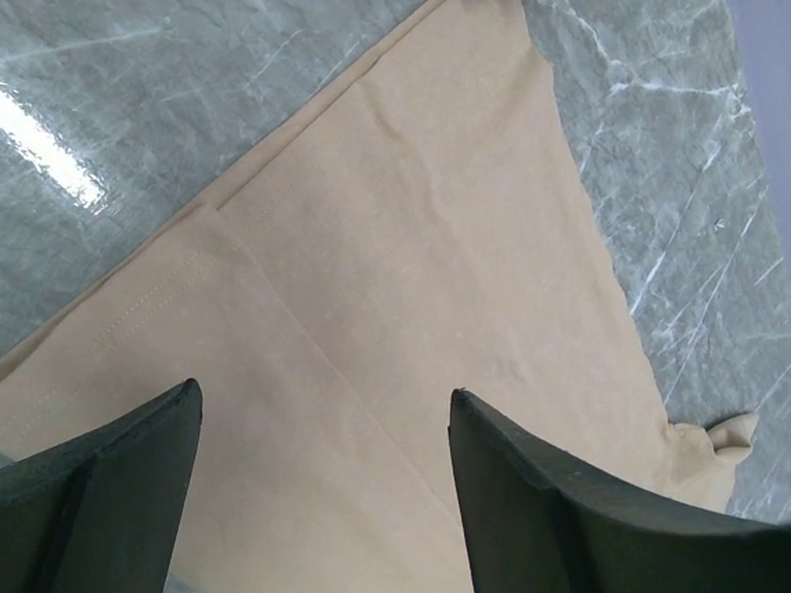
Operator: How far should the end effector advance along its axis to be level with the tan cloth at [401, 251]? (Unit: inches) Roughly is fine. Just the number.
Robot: 5
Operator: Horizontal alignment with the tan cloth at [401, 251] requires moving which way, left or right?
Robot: right
